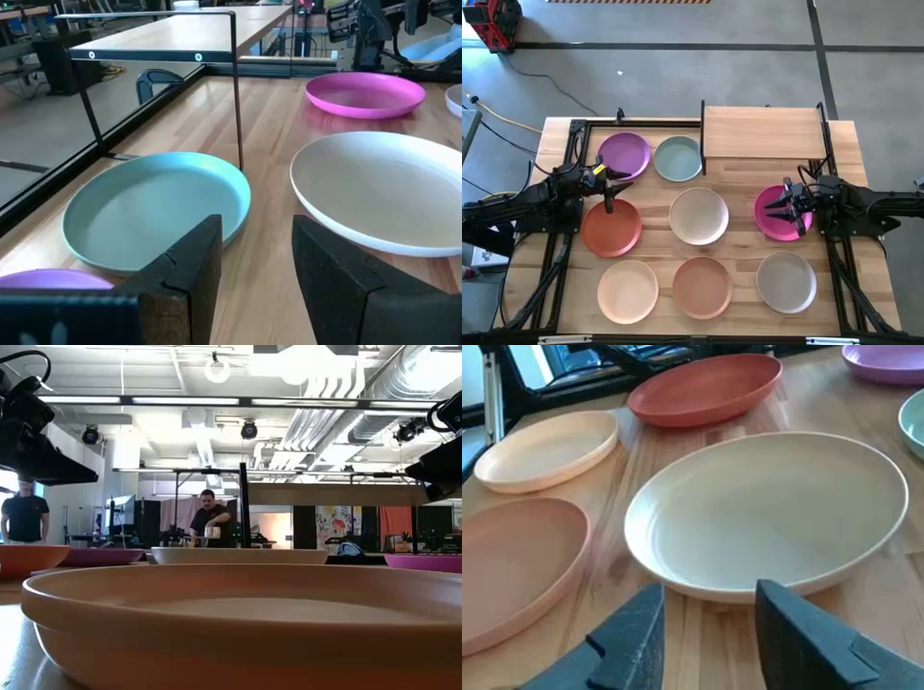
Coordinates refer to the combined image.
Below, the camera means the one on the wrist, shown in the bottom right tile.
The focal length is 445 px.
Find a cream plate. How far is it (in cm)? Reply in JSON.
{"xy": [769, 509], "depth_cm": 35.8}
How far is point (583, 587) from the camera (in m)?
0.336
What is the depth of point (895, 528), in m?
0.257
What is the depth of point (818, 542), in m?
0.314
